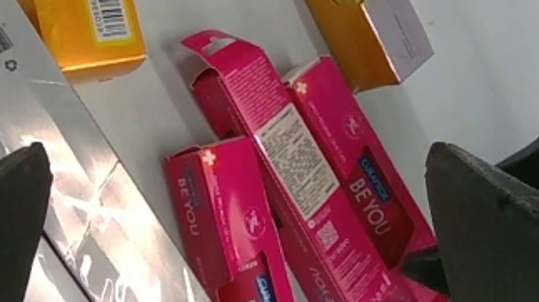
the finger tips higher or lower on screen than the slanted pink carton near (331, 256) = Higher.
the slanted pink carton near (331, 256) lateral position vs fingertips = Right: 4.9 centimetres.
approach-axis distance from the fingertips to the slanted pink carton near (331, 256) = 6.7 centimetres.
